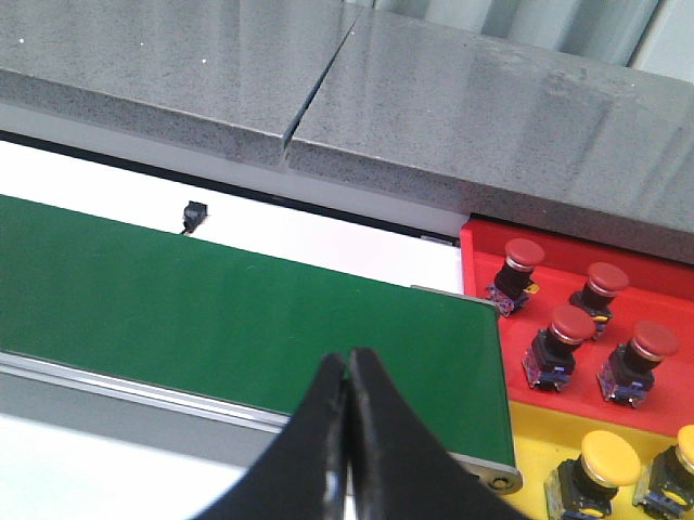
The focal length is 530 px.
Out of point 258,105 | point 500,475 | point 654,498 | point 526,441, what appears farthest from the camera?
point 258,105

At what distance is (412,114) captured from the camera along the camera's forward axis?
2.255ft

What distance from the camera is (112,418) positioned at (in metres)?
0.368

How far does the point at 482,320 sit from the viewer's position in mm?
443

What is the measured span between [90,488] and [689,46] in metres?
1.227

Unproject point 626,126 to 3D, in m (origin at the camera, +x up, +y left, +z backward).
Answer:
(0.179, -0.416, -0.794)

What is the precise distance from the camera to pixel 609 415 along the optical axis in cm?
43.6

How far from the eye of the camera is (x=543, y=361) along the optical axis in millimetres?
464

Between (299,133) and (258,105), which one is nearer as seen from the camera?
(299,133)

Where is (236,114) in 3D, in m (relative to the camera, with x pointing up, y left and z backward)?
(0.149, 0.119, -0.597)

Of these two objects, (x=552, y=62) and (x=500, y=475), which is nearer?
(x=500, y=475)

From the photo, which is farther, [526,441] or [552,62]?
[552,62]

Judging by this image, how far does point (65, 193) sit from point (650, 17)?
3.628ft

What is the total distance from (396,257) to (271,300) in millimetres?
224

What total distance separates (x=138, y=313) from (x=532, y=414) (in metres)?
0.316

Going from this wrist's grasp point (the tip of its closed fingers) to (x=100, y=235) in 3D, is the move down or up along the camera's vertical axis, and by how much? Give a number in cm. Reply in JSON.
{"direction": "up", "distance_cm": 4.2}

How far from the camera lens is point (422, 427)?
0.080 m

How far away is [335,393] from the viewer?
9.2 centimetres

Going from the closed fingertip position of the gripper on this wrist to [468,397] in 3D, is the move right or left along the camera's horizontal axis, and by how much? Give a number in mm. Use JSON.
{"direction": "right", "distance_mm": 85}

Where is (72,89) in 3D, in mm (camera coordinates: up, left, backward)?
(171, 294, -583)

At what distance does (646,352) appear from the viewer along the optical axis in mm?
448

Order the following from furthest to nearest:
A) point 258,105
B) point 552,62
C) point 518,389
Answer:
point 552,62
point 258,105
point 518,389

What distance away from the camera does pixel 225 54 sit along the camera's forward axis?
0.730m

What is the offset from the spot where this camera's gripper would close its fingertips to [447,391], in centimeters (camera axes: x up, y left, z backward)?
(-7.0, -7.0, -26.3)

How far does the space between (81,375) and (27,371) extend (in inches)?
1.40

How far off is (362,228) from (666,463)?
37.1cm

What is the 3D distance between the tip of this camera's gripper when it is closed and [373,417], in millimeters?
32
